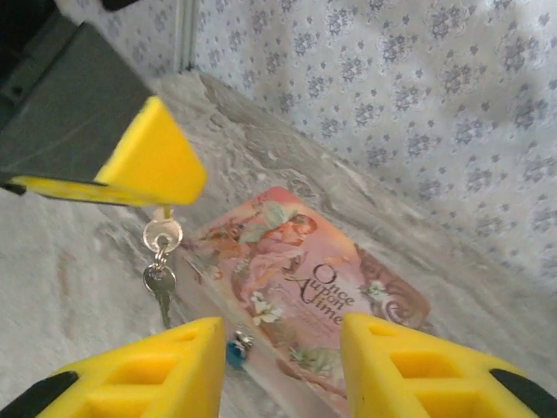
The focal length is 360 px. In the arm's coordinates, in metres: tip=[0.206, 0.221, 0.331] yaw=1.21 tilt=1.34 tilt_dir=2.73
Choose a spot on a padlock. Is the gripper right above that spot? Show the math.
Padlock: at (236, 348)
Going straight down, the gripper lands: below the image
Offset right in the image ≈ 0.011 m
Offset up in the image ≈ 0.130 m
Image right, in the arm's axes = (cos(yaw), sin(yaw)) = (cos(1.21), sin(1.21)) = (0.353, 0.936)
Image up, in the arm's axes = (-sin(yaw), cos(yaw)) = (-0.936, 0.353)
Move = offset right · image right + offset up · image up = 0.011 · (0.353, 0.936) + 0.130 · (-0.936, 0.353) = (-0.118, 0.056) m
New position = tip + move = (0.206, 0.221) + (-0.118, 0.056) = (0.088, 0.277) m
Distance to move = √((-0.118)² + 0.056²) = 0.131 m
Lined up (within 0.02 m)? 0.131 ≥ 0.02, so no
